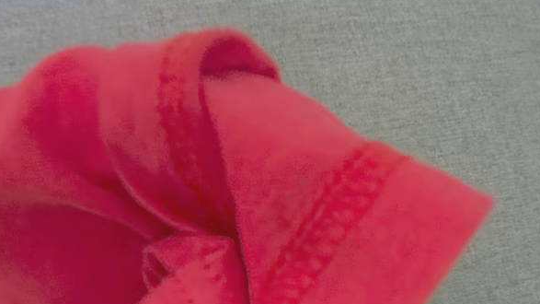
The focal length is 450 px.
From where this photo was taken, how far away is the spot at (461, 67) (cm)? Leave out the unit.
=> 20.2
i need the depth for the spot at (531, 274)
Report lengths in cm. Leave out the unit.
=> 17.6
I'd like the distance from the camera to the spot at (331, 94). Report lengths in cm. Leave out the unit.
=> 18.7
I want to know how far the spot at (408, 91) is from the camera. Report lengths in cm. Leave out the unit.
=> 19.5
Depth estimate for the spot at (498, 244), please. Report lengths in cm. Leave out the unit.
=> 17.8
Please verify whether the lens is less than 34 cm from the spot at (497, 81). (Y/N)
=> Y.
Tell me the distance between the camera and the spot at (406, 2). Report lengths in cm. Leave out the unit.
=> 21.0
